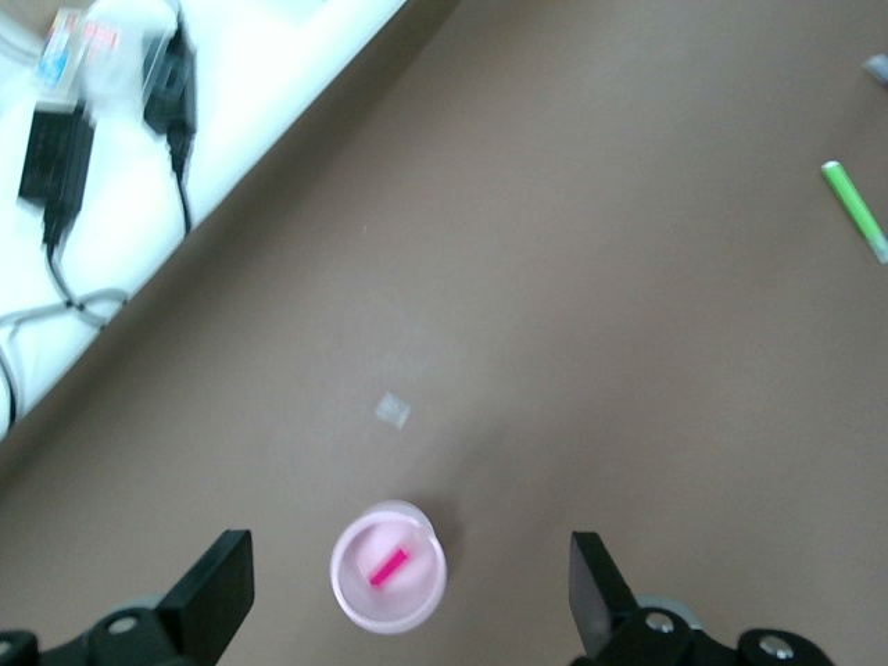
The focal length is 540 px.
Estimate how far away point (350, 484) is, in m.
0.53
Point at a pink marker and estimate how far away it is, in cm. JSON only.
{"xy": [403, 555], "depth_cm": 50.9}
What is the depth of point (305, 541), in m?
0.52
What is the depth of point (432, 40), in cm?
62.8
